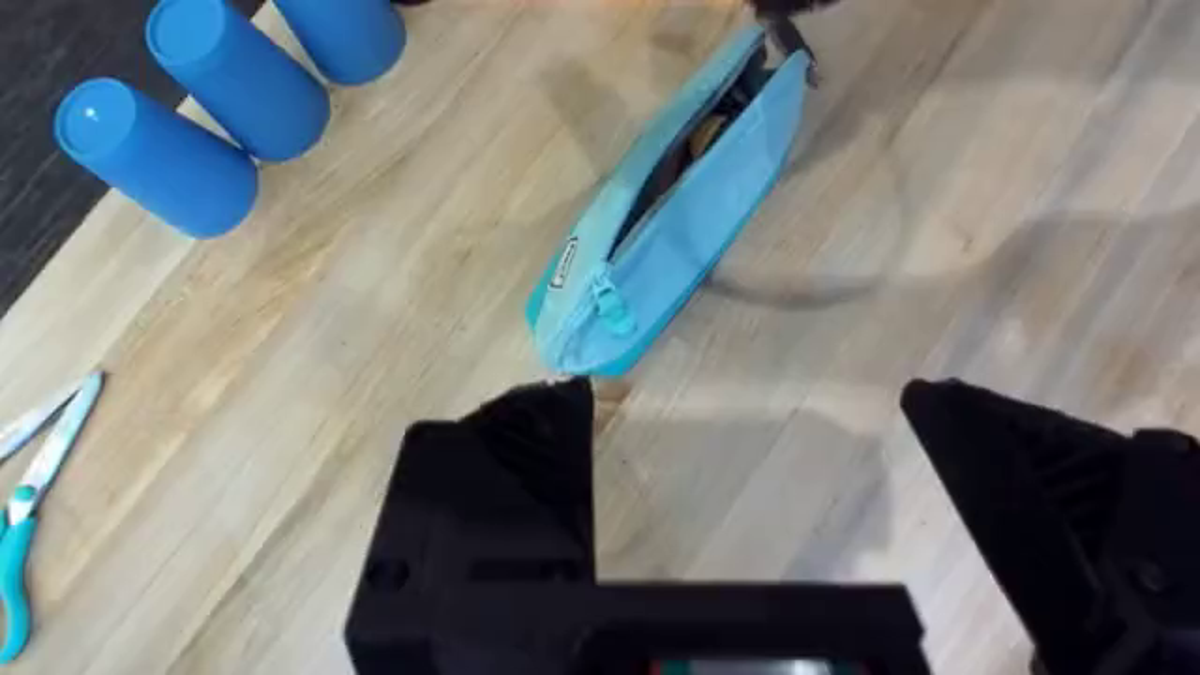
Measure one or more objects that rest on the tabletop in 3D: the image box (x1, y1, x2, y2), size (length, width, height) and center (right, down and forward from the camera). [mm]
- light blue pencil case: [527, 26, 810, 377]; [215, 73, 103]; [41, -69, 403] mm
- blue plastic cup: [54, 79, 259, 238]; [67, 62, 102]; [-283, -109, 447] mm

